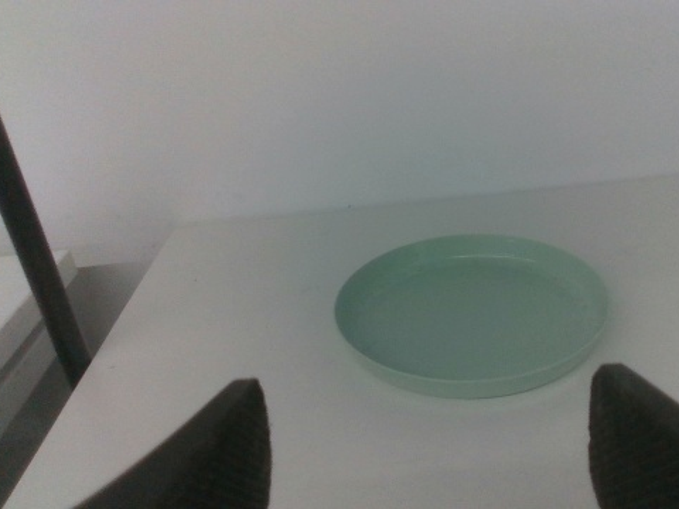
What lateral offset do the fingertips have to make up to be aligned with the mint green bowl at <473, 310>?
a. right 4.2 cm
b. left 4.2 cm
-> a.
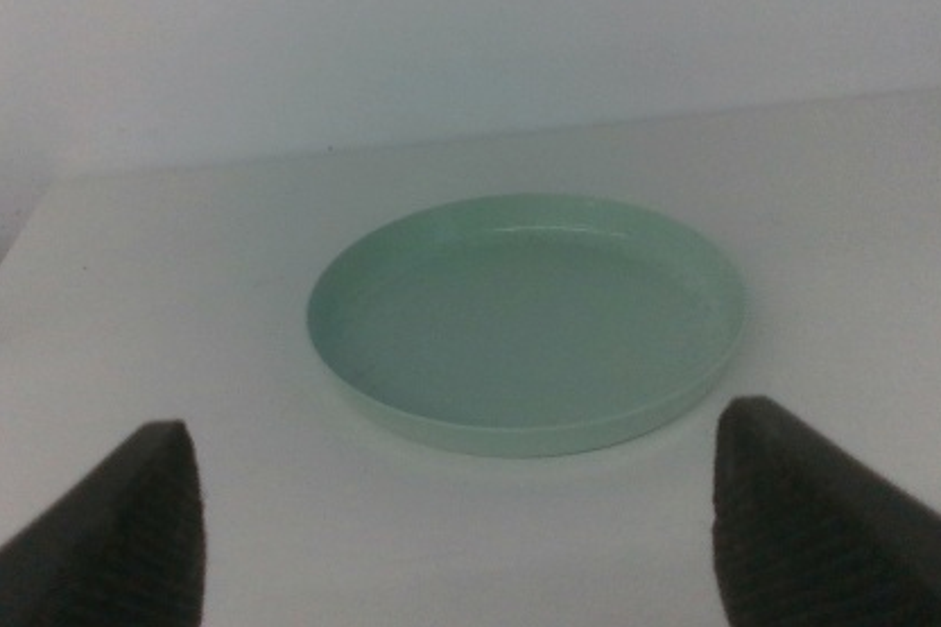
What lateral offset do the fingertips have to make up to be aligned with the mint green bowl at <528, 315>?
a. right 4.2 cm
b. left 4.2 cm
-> a.
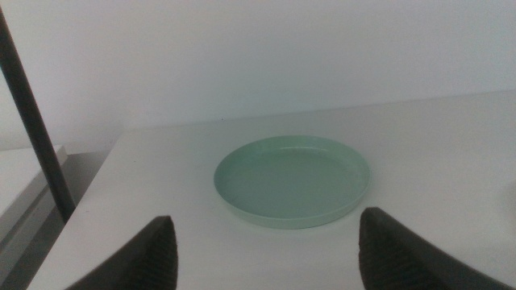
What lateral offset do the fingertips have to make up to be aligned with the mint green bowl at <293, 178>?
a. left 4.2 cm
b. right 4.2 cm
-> b.
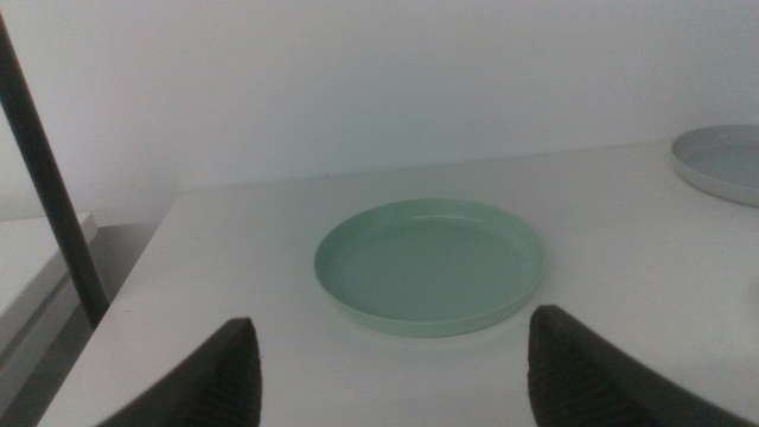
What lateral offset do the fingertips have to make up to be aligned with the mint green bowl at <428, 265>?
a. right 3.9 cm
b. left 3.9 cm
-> a.
